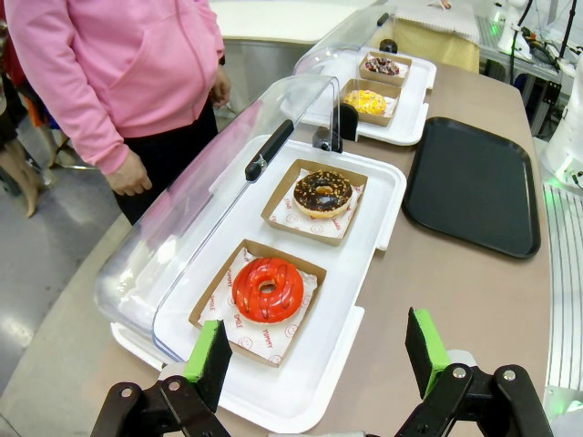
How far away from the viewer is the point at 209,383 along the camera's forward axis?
0.106 m

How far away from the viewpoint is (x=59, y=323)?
1.392m

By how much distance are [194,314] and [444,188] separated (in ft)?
1.559

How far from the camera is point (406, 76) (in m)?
0.822

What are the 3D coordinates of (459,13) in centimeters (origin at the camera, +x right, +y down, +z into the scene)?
(109.3, -136.9, 163.8)

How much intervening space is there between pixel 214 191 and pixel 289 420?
258 millimetres

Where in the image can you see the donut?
[267,289]

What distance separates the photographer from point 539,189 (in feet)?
1.816

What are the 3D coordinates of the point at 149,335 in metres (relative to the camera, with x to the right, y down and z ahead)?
(-0.122, 0.096, 0.255)

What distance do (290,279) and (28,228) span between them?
7.575ft

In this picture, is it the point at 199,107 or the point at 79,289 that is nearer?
the point at 199,107

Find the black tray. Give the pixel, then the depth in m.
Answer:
(473, 182), 0.569 m

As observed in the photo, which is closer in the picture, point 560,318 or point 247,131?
point 247,131

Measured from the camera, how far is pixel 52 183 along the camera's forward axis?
81.11 inches

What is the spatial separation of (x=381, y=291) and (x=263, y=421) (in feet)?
0.775

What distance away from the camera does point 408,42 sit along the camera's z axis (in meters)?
1.587

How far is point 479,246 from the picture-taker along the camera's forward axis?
18.92 inches

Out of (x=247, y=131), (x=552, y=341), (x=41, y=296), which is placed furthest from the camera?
(x=41, y=296)

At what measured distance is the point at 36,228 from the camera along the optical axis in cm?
180.2
